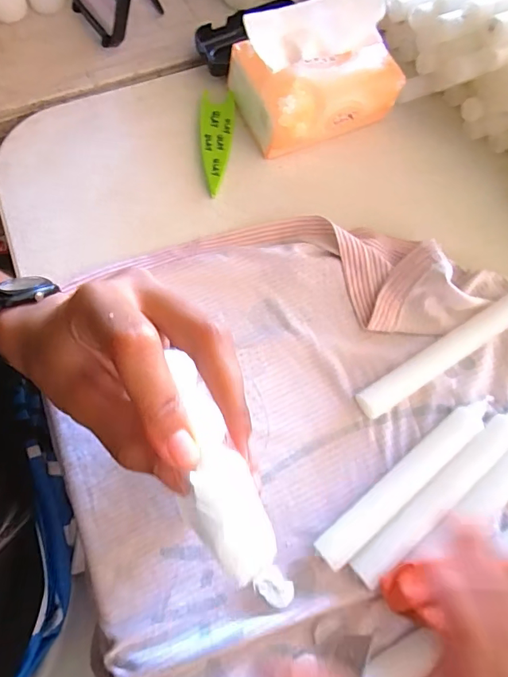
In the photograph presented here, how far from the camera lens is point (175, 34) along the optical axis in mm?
397

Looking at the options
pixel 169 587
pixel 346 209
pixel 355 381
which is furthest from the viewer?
pixel 346 209

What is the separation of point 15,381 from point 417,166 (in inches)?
17.50

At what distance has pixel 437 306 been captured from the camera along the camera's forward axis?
1.152 ft

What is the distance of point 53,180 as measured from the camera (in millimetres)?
350

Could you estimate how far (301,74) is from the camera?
0.33 m

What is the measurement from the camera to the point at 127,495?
30.7 centimetres

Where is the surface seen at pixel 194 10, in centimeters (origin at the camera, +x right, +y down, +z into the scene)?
(-6.1, -34.0, 40.6)

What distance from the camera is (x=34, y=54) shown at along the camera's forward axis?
1.205 ft

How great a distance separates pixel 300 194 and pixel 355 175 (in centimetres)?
5.8

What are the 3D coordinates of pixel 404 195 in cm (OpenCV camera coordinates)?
(13.1, -12.9, 38.9)

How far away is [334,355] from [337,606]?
156 mm

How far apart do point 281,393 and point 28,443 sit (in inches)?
9.99

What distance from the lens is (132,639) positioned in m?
0.29

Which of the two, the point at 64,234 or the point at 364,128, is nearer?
the point at 64,234

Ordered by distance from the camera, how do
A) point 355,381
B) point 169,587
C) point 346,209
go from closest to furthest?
point 169,587 → point 355,381 → point 346,209

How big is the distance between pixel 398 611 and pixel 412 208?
294 mm

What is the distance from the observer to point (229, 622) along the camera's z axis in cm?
29.6

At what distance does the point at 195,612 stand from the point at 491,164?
0.43 metres

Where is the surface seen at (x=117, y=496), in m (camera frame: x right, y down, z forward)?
(-0.093, 0.103, 0.306)

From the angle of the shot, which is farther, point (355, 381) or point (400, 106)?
point (400, 106)

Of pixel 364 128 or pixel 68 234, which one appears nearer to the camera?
pixel 68 234

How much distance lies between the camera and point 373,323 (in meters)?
0.35
